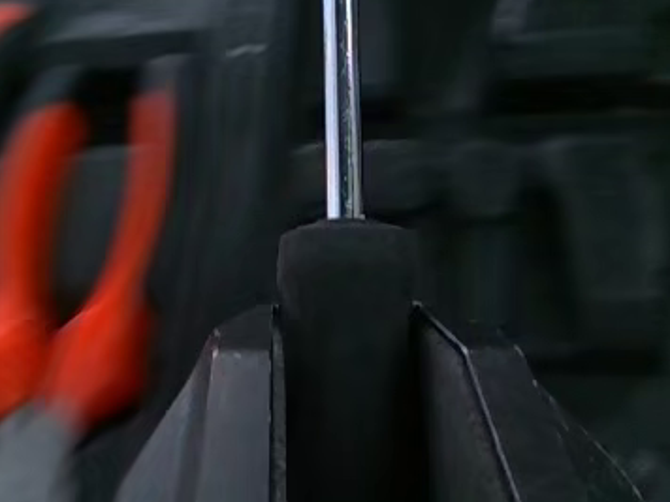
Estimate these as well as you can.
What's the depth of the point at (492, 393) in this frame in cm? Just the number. 7.2
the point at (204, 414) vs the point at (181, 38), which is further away point at (181, 38)
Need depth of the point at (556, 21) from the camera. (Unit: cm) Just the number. 20.0
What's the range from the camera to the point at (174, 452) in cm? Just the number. 6.8
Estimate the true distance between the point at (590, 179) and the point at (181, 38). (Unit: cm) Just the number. 12.0
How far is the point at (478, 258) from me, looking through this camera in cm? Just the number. 17.0
